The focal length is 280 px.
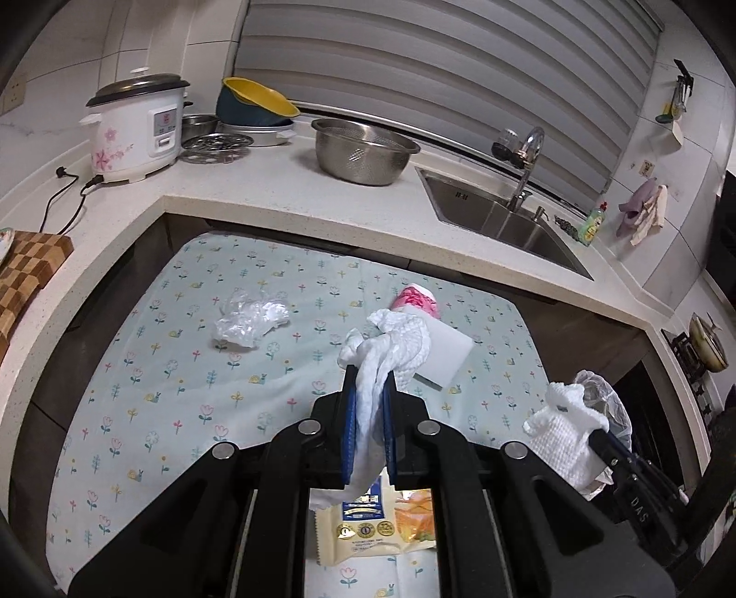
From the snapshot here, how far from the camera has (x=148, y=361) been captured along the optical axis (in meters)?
0.269

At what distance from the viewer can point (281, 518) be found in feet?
0.142

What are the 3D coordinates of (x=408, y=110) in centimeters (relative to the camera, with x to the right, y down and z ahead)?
(13.8, -66.0, 83.1)

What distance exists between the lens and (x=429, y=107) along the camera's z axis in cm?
81.7

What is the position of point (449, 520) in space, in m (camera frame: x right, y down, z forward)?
(0.016, 0.045, 0.043)

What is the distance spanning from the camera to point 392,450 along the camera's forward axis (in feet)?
0.238

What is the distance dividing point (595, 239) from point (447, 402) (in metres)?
1.257

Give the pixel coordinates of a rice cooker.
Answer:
(136, 131)

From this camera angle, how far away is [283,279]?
437 mm

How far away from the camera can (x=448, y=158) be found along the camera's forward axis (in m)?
0.918

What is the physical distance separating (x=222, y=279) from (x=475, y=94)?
3.253ft

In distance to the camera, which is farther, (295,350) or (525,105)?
(525,105)

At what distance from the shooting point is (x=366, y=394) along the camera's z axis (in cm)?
10.9

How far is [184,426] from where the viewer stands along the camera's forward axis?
0.233 metres

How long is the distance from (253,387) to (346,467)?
265 millimetres

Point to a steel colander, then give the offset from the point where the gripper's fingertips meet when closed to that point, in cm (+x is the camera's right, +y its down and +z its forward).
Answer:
(364, 154), offset (-1.0, -34.6, 42.8)

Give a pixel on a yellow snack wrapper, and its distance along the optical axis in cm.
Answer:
(368, 525), 18.8 cm

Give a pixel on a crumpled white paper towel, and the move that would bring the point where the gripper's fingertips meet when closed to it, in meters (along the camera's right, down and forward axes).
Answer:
(391, 345), offset (0.011, -0.013, 0.001)

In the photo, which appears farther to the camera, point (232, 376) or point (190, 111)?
point (190, 111)

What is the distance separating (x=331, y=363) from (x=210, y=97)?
1.011m

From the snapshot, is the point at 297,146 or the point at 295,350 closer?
the point at 295,350

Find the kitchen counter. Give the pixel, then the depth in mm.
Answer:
(285,193), 500 mm

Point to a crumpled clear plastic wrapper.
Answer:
(251, 322)
